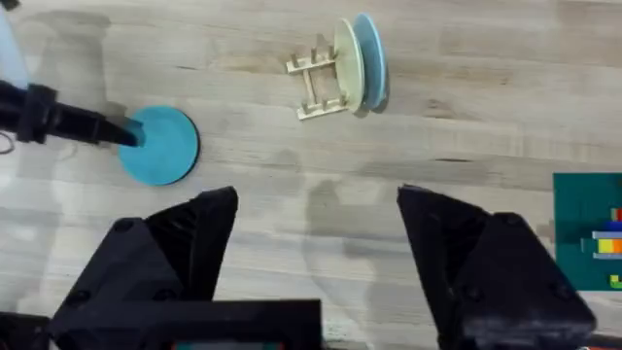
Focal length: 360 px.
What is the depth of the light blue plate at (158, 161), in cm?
52.2
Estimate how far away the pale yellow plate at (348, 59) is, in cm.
41.7
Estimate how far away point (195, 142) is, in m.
0.51
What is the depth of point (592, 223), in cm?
48.4
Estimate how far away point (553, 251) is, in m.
0.49
